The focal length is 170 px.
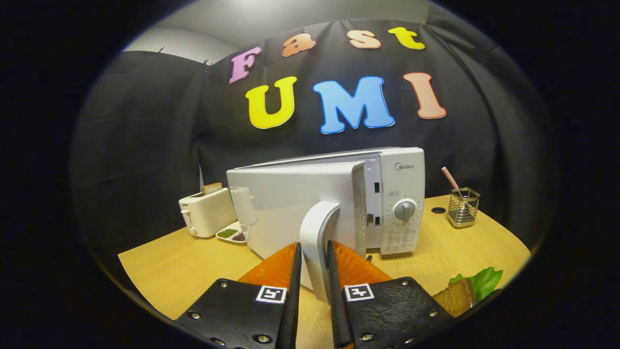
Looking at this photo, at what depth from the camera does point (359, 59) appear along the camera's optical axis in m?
0.627

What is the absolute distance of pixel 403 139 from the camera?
2.051 ft

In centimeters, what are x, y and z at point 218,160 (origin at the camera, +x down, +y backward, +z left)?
(-10.4, -94.3, 57.8)

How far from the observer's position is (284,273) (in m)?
0.089

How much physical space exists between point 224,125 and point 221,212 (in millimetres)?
636

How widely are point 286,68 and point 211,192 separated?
2.684 feet

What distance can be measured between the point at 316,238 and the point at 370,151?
21.4cm

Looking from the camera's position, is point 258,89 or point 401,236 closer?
point 401,236

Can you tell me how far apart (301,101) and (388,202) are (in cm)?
69.8

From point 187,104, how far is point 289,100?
791 millimetres

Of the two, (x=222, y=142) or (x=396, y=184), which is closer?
(x=396, y=184)

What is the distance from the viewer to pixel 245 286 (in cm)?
6.4

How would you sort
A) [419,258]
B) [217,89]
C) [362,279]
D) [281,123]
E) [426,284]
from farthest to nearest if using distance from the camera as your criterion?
[217,89] → [281,123] → [419,258] → [426,284] → [362,279]

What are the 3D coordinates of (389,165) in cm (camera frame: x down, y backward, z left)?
(-1.8, -24.9, -12.8)

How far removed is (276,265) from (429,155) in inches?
29.38

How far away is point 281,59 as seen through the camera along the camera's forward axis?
2.495 ft

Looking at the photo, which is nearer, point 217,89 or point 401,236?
point 401,236

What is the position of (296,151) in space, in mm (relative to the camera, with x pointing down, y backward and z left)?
(-128, -792, 65)

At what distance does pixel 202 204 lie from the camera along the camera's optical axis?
1.640ft

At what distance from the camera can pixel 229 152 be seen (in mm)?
912

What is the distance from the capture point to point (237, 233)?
0.518 metres

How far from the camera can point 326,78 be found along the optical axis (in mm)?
694

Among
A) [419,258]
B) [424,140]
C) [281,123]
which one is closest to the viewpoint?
[419,258]
